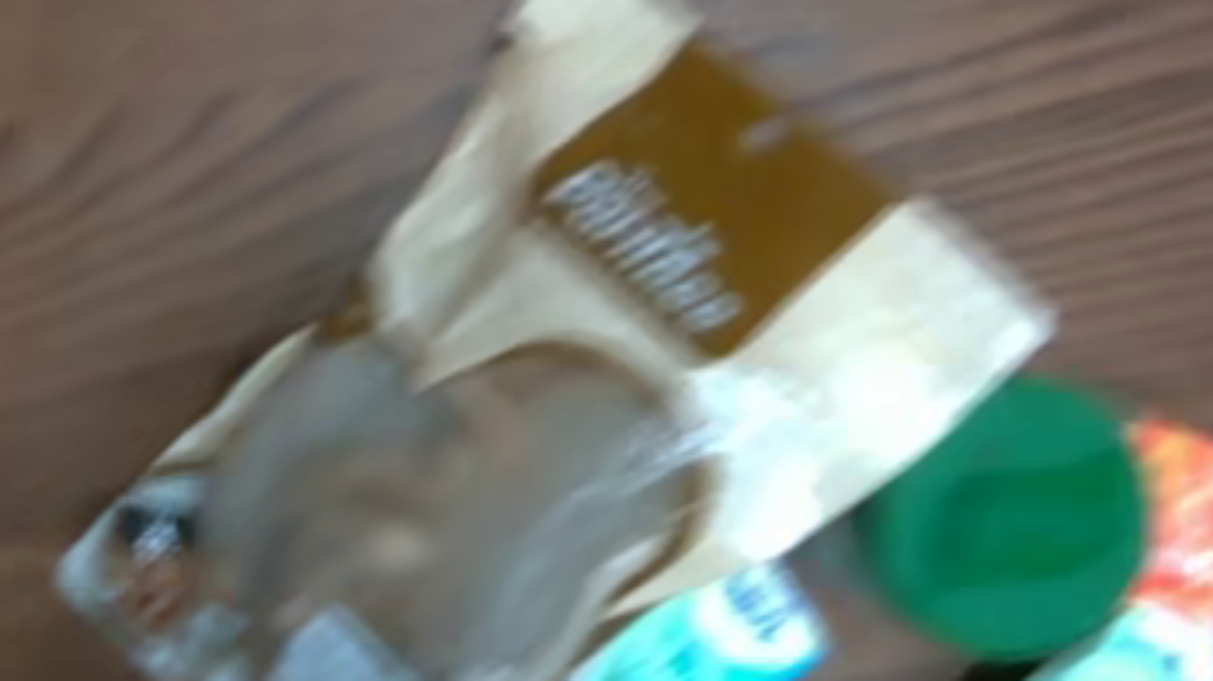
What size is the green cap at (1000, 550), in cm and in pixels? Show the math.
Actual size ≈ 6.1 cm
Endpoints: (919, 620), (1125, 444)
Apparent size = √((1125 − 919)² + (620 − 444)²) = 271 px
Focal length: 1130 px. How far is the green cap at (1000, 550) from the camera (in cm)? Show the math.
Distance = focal length × actual size ÷ apparent size = 1130 × 6.1 ÷ 271 = 25.4 cm
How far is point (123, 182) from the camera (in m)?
0.33
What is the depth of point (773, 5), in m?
0.33
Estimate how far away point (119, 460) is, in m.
0.33
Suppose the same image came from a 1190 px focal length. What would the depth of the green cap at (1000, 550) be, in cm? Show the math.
Distance = focal length × actual size ÷ apparent size = 1190 × 6.1 ÷ 271 = 26.8 cm
